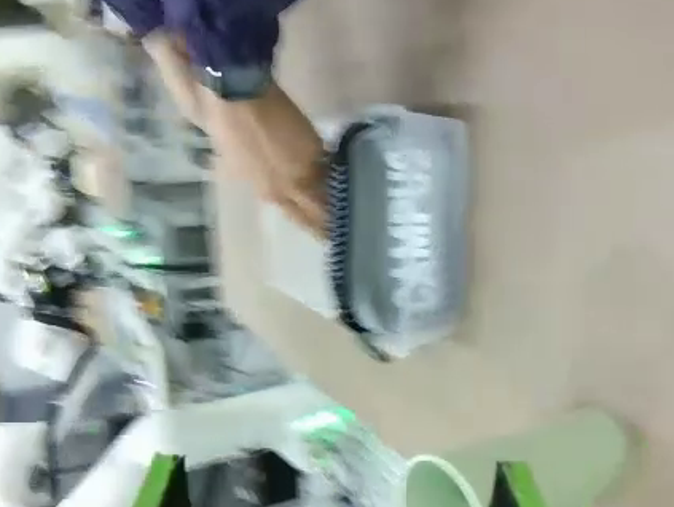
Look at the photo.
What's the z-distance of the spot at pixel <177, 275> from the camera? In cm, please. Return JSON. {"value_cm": 230.7}
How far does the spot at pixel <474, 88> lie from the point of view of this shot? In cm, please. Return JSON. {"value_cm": 47.8}
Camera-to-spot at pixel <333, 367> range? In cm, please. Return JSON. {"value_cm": 77.1}
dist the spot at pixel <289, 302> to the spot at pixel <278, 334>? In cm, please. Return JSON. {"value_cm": 8.6}
